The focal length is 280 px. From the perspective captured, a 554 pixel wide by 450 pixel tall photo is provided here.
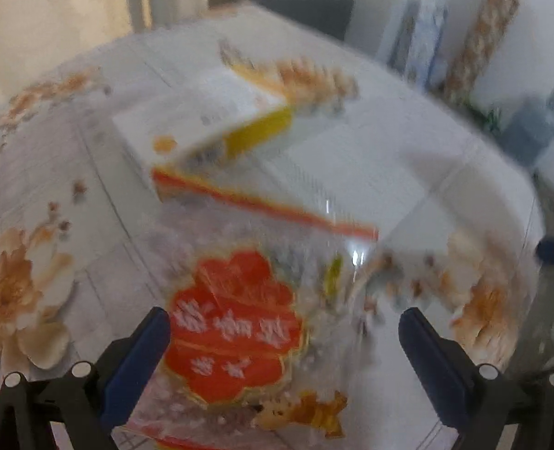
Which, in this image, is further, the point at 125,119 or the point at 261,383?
the point at 125,119

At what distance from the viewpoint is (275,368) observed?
12.1 centimetres

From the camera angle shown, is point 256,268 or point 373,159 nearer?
point 256,268

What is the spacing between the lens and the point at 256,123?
17.7cm

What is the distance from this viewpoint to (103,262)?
0.467 ft

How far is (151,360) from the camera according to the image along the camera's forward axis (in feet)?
0.280

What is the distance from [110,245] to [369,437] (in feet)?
0.585

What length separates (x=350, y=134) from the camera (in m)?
0.221

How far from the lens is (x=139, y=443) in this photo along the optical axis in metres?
0.094

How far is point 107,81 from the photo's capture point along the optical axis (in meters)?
0.242

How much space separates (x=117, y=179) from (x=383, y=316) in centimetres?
19.2

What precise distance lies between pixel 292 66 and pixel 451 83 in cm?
143.8

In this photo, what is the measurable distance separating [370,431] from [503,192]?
0.247 meters

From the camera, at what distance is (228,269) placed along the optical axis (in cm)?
14.0

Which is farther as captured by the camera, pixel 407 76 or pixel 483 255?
pixel 407 76

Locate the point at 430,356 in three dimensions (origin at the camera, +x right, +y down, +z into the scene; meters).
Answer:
(0.050, 0.043, 0.076)

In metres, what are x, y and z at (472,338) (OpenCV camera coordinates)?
(0.123, 0.070, 0.136)
